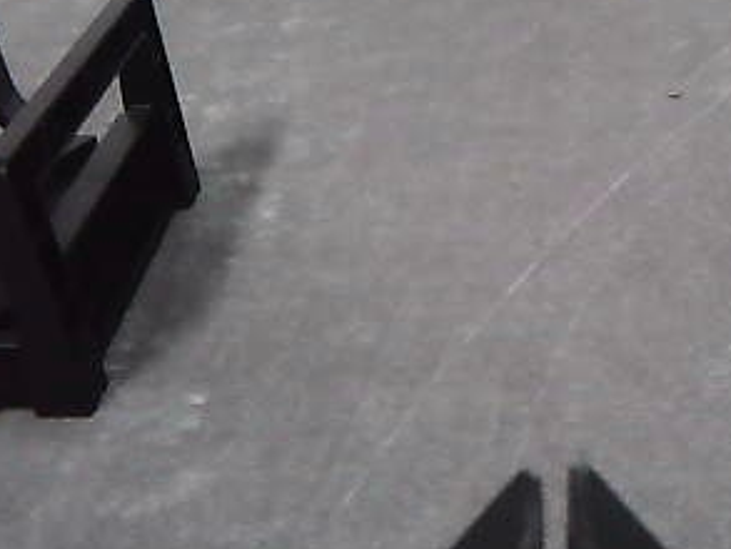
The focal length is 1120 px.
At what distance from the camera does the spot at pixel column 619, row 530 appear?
103 millimetres from the camera.
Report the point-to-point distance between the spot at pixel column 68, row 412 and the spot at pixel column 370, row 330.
Roughly 85 millimetres.
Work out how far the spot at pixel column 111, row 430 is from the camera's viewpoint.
I'd estimate 320 millimetres.
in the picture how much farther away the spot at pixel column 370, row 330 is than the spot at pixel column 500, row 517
It's 232 millimetres deeper.
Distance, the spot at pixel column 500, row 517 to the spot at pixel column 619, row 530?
Around 12 millimetres, point to point.
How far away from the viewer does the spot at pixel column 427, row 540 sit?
271 millimetres from the camera.
